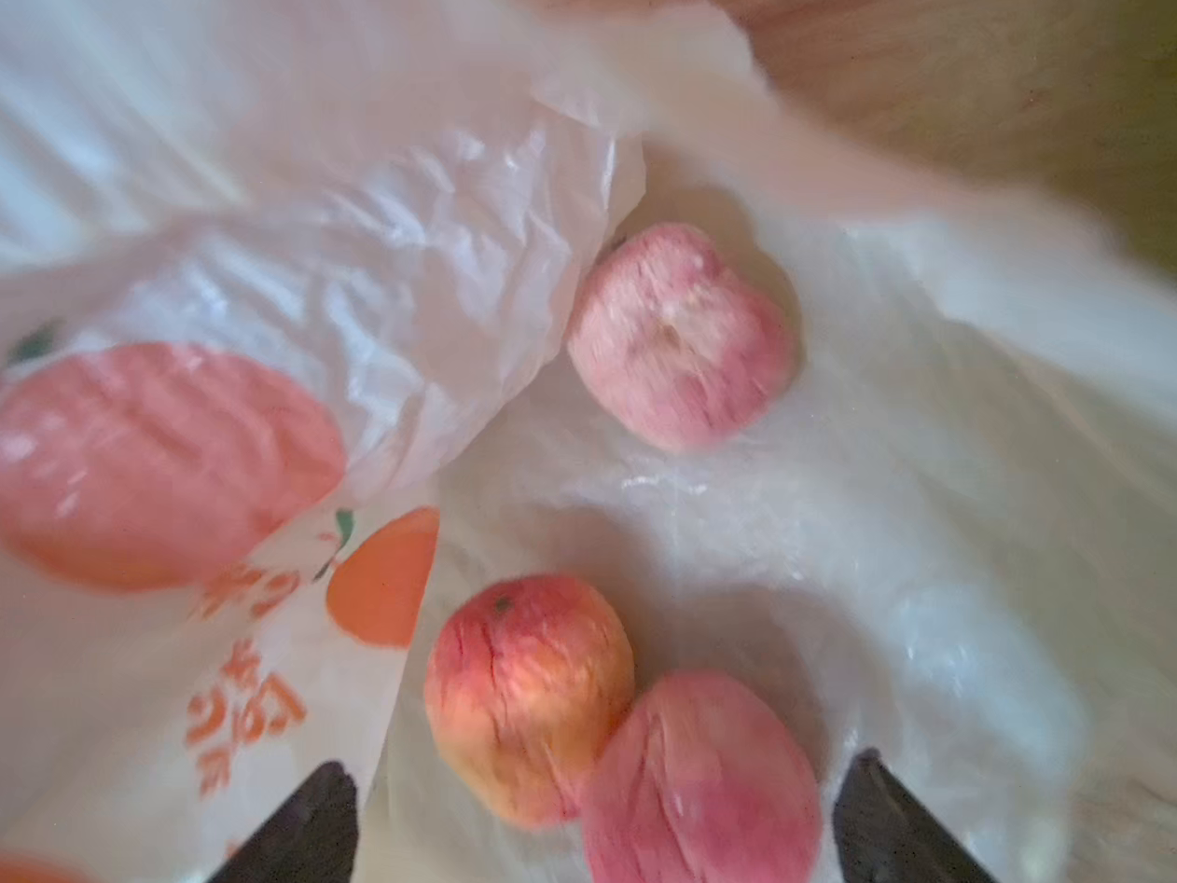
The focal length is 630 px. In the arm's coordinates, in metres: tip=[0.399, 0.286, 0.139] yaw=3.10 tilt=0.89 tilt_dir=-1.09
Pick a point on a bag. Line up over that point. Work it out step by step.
Bag: at (1100, 550)
Going straight down, the gripper lands at: (805, 713)
Offset right in the picture ≈ 0.078 m
Offset up in the picture ≈ 0.041 m
Picture right, in the arm's axes = (cos(yaw), sin(yaw)) = (cos(3.10), sin(3.10)) = (-0.999, 0.042)
Picture up, in the arm's axes = (-sin(yaw), cos(yaw)) = (-0.042, -0.999)
Move = offset right × picture right + offset up × picture up = 0.078 × (-0.999, 0.042) + 0.041 × (-0.042, -0.999) = (-0.080, -0.038) m
Target = tip + move = (0.399, 0.286) + (-0.080, -0.038) = (0.319, 0.248) m
Length of the move = √((-0.080)² + (-0.038)²) = 0.089 m
Lined up before moving (within 0.02 m)? 0.089 ≥ 0.02, so no
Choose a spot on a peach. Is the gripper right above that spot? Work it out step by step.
Peach: at (529, 670)
Going straight down, the gripper lands at: (805, 713)
Offset right in the picture ≈ -0.069 m
Offset up in the picture ≈ 0.010 m
Picture right, in the arm's axes = (cos(yaw), sin(yaw)) = (cos(3.10), sin(3.10)) = (-0.999, 0.042)
Picture up, in the arm's axes = (-sin(yaw), cos(yaw)) = (-0.042, -0.999)
Move = offset right × picture right + offset up × picture up = -0.069 × (-0.999, 0.042) + 0.010 × (-0.042, -0.999) = (0.069, -0.013) m
Target = tip + move = (0.399, 0.286) + (0.069, -0.013) = (0.468, 0.273) m
Length of the move = √(0.069² + (-0.013)²) = 0.070 m
Lined up (within 0.02 m)? 0.070 ≥ 0.02, so no
